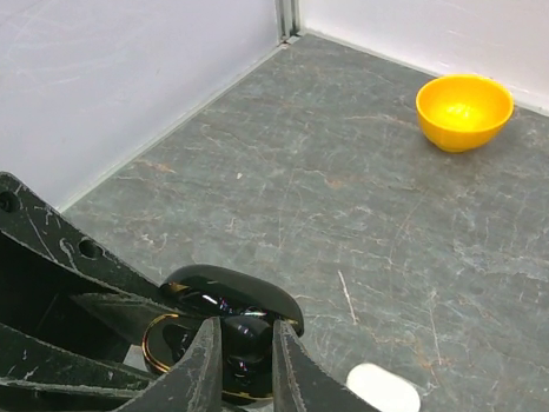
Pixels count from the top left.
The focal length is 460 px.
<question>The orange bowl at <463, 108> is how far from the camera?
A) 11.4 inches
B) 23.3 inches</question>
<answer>B) 23.3 inches</answer>
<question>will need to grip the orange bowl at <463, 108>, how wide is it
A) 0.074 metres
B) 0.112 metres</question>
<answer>B) 0.112 metres</answer>
